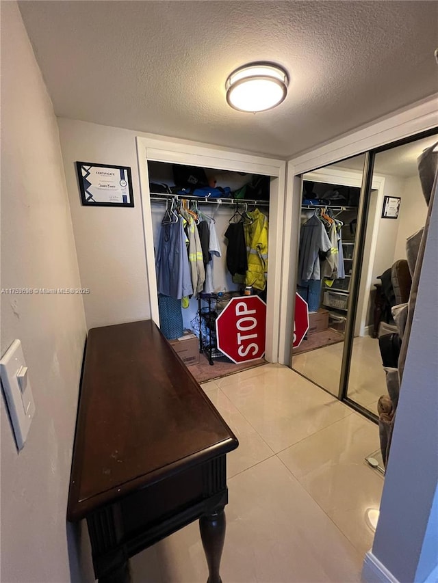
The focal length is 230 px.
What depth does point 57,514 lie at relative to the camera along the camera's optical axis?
1.59 feet

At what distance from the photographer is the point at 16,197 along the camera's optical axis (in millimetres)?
506

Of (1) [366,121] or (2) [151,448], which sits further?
(1) [366,121]

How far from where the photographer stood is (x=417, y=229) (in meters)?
1.62

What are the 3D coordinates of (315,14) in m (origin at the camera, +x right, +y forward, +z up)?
(0.33, 0.80, 0.96)

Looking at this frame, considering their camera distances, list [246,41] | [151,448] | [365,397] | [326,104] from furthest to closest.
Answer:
[365,397], [326,104], [246,41], [151,448]

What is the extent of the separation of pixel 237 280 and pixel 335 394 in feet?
5.28

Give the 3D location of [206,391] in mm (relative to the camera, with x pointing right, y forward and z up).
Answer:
(-122, 2232, -967)

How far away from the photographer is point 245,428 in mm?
1796

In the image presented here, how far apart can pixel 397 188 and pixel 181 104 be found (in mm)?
1639

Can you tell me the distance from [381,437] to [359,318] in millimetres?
1204

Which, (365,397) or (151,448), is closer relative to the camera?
(151,448)

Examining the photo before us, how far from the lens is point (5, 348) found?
1.14 ft

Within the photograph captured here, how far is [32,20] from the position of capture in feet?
2.59

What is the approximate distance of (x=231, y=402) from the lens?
2094 mm

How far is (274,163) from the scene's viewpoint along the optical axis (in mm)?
2168

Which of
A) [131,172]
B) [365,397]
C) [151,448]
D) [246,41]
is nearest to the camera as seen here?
[151,448]

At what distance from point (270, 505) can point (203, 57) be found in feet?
7.29

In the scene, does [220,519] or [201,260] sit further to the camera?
[201,260]

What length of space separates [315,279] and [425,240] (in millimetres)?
1633

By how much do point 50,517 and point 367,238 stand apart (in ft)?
7.42

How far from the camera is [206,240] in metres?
2.45

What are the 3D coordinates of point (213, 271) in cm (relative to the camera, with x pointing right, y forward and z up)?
(-6, 285, 24)
